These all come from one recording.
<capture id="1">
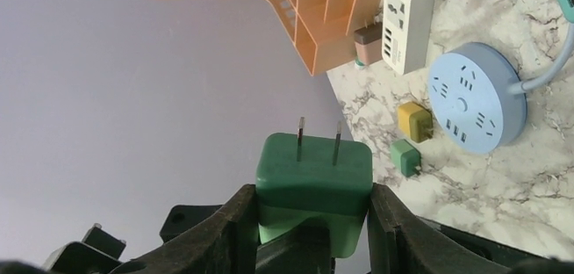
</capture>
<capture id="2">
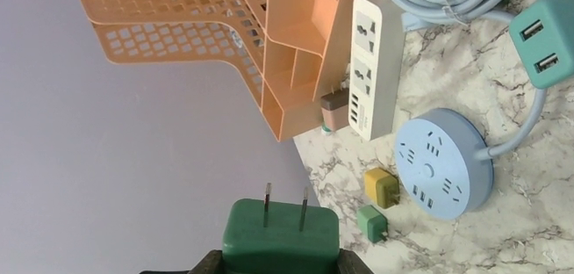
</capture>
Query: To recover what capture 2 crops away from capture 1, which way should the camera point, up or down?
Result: down
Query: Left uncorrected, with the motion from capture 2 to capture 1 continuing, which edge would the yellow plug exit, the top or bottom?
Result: top
